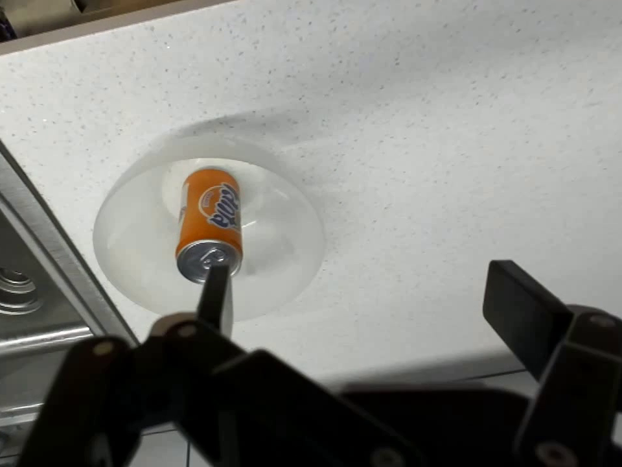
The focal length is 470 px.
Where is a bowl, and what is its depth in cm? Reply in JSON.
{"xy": [285, 250], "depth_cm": 48.7}
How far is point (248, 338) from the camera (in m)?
0.644
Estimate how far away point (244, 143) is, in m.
0.442
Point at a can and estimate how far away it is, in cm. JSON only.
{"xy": [210, 201], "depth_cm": 41.4}
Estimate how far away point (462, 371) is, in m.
0.740
